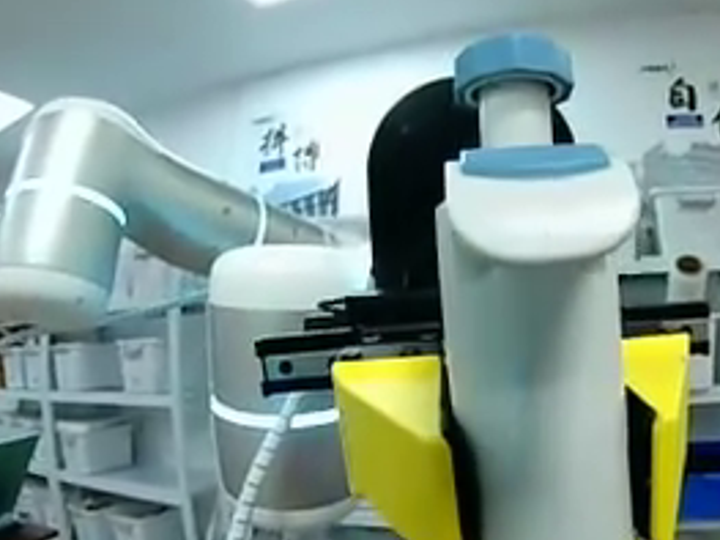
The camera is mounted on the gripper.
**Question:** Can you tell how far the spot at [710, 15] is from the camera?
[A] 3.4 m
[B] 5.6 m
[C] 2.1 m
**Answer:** [C] 2.1 m

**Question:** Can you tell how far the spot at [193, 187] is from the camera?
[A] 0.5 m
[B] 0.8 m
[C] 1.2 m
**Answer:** [A] 0.5 m

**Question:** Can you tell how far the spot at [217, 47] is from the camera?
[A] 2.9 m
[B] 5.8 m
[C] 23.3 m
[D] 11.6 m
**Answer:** [A] 2.9 m

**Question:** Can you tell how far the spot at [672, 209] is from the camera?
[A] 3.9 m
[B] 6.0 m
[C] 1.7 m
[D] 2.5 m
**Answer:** [C] 1.7 m

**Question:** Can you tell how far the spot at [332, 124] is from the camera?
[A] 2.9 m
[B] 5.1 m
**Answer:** [A] 2.9 m

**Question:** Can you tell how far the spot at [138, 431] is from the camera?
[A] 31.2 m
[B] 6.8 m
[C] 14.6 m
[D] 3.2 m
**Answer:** [D] 3.2 m

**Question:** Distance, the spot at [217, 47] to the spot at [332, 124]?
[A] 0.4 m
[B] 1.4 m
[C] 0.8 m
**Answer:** [C] 0.8 m

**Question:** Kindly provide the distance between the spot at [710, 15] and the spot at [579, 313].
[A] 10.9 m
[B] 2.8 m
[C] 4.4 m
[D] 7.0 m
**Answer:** [B] 2.8 m

